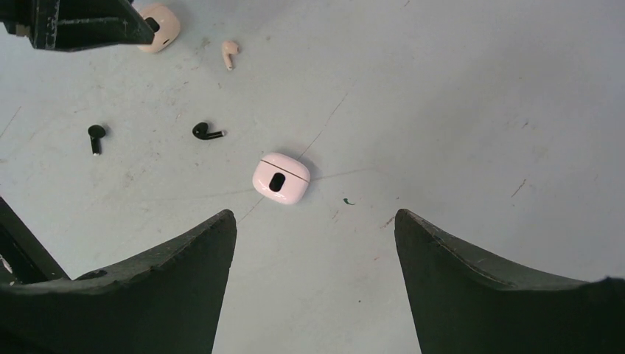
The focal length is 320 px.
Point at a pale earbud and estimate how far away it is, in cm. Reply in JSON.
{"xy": [230, 53], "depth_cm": 34.8}
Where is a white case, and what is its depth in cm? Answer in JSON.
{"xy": [281, 178], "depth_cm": 30.5}
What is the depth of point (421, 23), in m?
0.36
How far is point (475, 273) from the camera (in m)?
0.07
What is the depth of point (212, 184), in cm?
32.9
